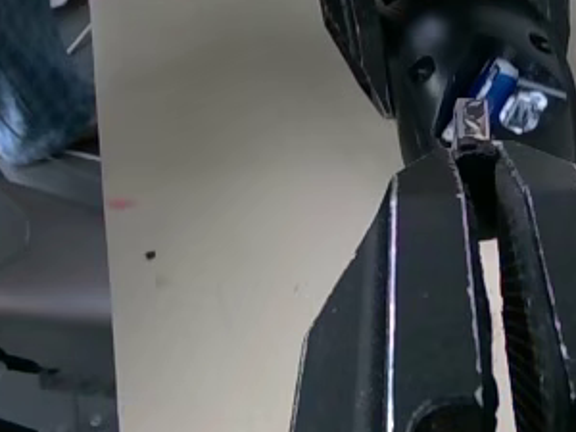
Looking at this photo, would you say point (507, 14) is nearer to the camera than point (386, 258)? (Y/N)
N

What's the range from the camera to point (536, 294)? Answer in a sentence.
Along the camera's viewing axis, point (536, 294) is 0.066 m out.

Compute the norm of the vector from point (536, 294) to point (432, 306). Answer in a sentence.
Measured point to point, point (536, 294) and point (432, 306) are 0.010 m apart.

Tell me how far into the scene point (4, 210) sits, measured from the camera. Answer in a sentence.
Looking through the camera, point (4, 210) is about 0.444 m away.

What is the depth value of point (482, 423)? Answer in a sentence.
In this image, the depth of point (482, 423) is roughly 0.061 m.

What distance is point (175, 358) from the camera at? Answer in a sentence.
Measured from the camera, point (175, 358) is 0.222 m away.

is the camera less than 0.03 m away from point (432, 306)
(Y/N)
N

